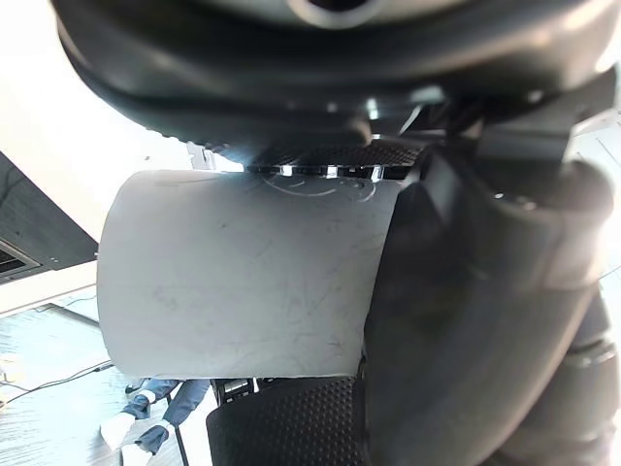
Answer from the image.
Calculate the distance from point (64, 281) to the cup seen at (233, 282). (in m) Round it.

about 0.61 meters

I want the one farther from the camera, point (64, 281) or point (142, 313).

point (64, 281)

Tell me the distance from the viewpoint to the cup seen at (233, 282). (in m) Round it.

about 0.08 meters

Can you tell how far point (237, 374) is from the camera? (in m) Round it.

about 0.08 meters

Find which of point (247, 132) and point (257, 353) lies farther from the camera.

point (257, 353)

